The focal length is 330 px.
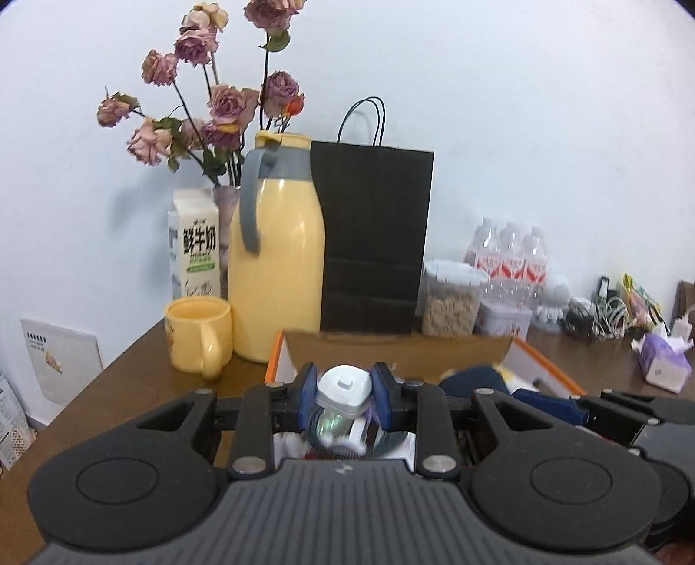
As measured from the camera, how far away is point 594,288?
0.69 metres

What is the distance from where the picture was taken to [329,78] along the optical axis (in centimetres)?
55.3

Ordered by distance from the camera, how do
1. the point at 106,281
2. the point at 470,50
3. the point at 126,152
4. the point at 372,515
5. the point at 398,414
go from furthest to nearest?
the point at 106,281, the point at 126,152, the point at 470,50, the point at 398,414, the point at 372,515

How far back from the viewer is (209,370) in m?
0.35

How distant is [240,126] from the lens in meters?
0.41

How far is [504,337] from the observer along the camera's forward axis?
0.41 m

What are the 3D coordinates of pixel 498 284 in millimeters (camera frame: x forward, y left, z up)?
(627, -319, 13)

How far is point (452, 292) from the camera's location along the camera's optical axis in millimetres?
547

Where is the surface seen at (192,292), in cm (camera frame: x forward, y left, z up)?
(48.9, 25.0, -0.3)

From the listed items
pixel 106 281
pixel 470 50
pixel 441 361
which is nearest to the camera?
pixel 441 361

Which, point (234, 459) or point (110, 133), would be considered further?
point (110, 133)

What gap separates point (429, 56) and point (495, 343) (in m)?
0.58

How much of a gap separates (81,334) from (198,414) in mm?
961

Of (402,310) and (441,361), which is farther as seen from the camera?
(402,310)

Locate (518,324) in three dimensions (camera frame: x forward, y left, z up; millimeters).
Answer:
(565, -336, -65)

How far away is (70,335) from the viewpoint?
70.3cm

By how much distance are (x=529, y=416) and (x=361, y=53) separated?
69.5 centimetres

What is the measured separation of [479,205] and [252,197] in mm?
490

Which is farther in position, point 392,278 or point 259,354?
point 392,278

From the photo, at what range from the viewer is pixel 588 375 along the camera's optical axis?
17.53 inches

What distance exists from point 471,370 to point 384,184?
0.34 metres

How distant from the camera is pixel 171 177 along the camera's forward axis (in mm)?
606

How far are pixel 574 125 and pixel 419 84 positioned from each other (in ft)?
1.33
